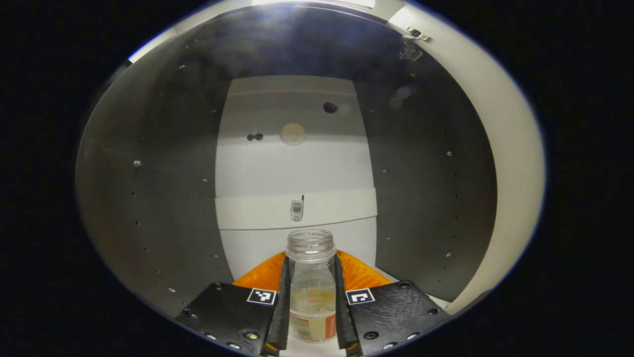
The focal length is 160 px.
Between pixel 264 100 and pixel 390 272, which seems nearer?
pixel 390 272

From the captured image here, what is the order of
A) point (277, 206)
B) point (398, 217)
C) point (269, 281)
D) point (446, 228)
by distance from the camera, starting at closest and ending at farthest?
point (269, 281) < point (446, 228) < point (398, 217) < point (277, 206)

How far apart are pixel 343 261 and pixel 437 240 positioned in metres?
0.155

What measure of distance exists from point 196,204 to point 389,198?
13.69 inches

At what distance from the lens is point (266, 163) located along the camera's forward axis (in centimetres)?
31.2

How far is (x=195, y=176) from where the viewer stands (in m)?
0.205

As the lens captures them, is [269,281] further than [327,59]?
No

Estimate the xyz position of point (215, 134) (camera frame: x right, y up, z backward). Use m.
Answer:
(-0.214, 0.106, -0.281)

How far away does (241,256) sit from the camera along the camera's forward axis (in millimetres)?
279

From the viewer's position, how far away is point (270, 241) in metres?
0.295

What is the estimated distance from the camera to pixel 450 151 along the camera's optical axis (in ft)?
0.462

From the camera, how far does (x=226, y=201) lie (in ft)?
0.936

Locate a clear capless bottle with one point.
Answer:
(310,287)

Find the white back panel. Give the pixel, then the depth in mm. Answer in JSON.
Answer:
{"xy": [297, 163], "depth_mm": 324}

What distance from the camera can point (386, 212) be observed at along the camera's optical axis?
0.978ft

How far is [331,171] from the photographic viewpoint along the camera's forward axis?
0.335 meters

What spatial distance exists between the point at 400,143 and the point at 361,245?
26.6cm

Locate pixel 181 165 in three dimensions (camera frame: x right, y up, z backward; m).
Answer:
(-0.185, 0.019, -0.161)

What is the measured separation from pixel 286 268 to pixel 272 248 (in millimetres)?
224
